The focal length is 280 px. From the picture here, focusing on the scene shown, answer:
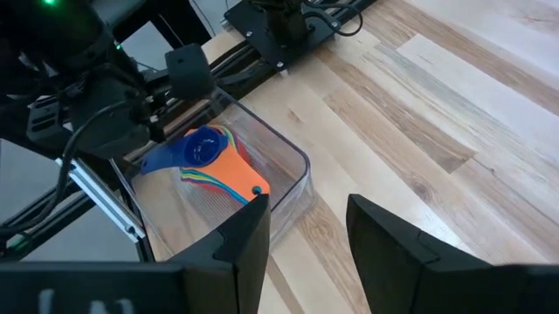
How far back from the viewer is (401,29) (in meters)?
0.43

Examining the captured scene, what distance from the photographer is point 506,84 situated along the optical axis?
1.132ft

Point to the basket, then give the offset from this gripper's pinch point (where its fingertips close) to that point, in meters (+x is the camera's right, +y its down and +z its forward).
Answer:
(293, 170), offset (0.003, -0.002, 0.276)

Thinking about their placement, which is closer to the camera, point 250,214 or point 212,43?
point 250,214

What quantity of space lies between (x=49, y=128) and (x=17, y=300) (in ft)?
1.00

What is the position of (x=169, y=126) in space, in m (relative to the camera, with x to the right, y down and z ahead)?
(-0.187, -0.054, 0.468)

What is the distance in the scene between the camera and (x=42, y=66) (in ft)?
0.73

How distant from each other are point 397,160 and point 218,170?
0.22 meters

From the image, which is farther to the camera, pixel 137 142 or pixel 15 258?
pixel 15 258

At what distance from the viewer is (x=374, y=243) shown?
79 millimetres

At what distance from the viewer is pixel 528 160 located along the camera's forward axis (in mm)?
301

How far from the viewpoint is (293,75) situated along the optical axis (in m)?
0.46

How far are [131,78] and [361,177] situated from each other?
273 mm

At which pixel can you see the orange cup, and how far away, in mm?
(236,178), 322 mm

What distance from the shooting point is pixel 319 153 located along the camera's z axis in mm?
383

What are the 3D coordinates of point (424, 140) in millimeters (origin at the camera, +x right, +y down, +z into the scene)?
(173, -22, 346)

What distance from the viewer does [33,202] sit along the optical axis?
493 mm

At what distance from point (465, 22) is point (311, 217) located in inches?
13.99

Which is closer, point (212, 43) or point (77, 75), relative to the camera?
point (77, 75)
